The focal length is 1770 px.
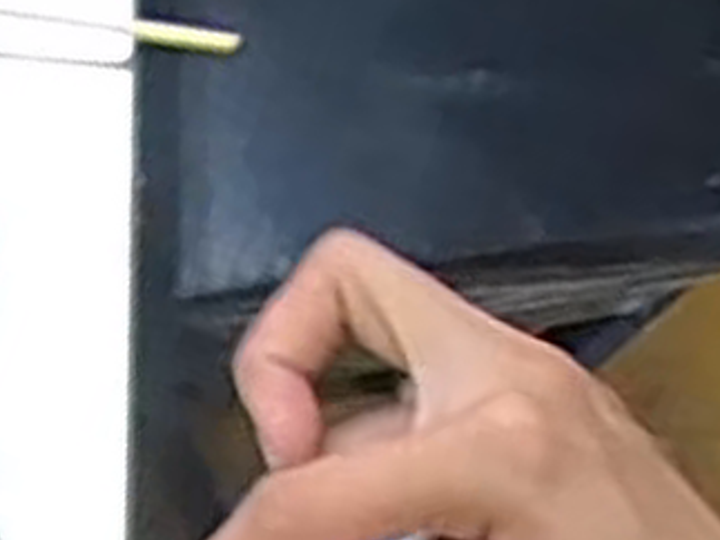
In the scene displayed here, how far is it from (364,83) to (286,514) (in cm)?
50.3

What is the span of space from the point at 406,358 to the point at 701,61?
0.543 meters

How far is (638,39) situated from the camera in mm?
867

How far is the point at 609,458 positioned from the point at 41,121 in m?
0.223

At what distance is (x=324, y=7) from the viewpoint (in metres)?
0.841

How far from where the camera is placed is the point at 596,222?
2.649 ft

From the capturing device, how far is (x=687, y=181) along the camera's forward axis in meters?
0.825

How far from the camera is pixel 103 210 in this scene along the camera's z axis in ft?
1.605

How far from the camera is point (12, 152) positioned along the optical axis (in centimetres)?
49.4

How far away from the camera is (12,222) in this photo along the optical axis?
0.486m

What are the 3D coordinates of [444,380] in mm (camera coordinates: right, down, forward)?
(16, 22, 354)

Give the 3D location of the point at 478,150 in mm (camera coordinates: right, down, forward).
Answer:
(52, -53, 814)

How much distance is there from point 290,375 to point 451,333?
34 mm

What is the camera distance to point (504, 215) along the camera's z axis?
31.50 inches

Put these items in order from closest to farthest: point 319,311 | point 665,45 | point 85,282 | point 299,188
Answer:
point 319,311
point 85,282
point 299,188
point 665,45

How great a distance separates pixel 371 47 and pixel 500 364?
497 millimetres

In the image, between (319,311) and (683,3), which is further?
(683,3)

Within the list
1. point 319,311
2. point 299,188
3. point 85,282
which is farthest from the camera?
point 299,188

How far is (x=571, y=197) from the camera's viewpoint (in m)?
0.811

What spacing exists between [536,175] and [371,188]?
7.7 cm

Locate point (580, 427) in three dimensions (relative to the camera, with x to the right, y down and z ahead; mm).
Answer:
(41, 30, 342)

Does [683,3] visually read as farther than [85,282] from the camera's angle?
Yes
